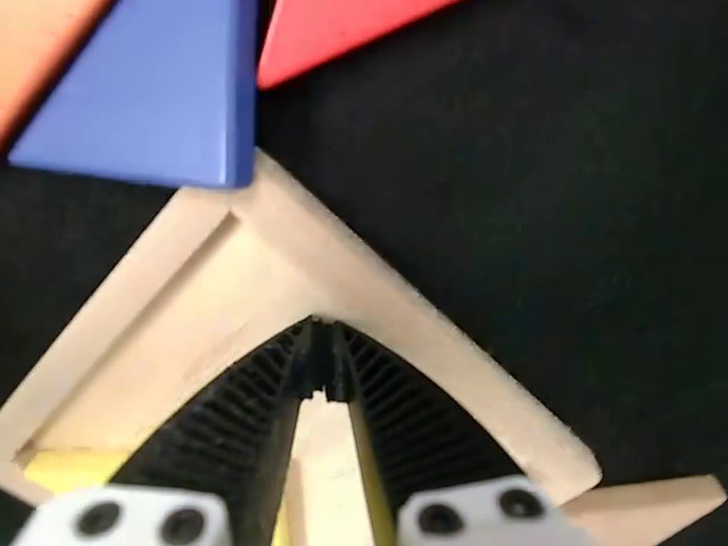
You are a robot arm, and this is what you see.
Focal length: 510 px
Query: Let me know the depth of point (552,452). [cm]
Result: roughly 13.8 cm
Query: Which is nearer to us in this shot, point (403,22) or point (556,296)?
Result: point (403,22)
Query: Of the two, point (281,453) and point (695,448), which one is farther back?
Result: point (695,448)
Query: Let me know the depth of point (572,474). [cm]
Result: roughly 14.1 cm
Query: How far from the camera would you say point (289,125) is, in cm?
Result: roughly 10.7 cm
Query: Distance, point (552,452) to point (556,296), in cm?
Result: roughly 4.6 cm
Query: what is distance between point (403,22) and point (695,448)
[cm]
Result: roughly 13.5 cm
